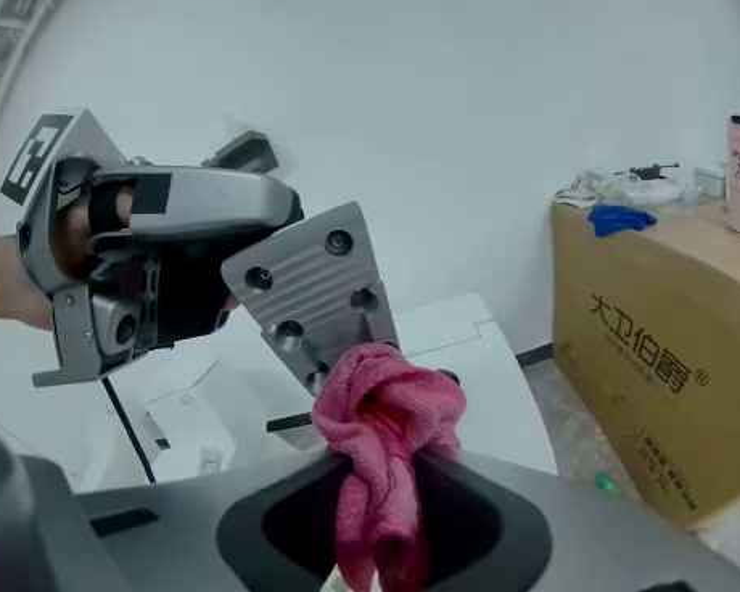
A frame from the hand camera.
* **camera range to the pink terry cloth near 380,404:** 9.4 cm
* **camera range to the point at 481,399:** 38.0 cm
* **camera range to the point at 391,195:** 65.0 cm
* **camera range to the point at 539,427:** 29.3 cm
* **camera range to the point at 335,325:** 12.0 cm
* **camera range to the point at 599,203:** 50.2 cm
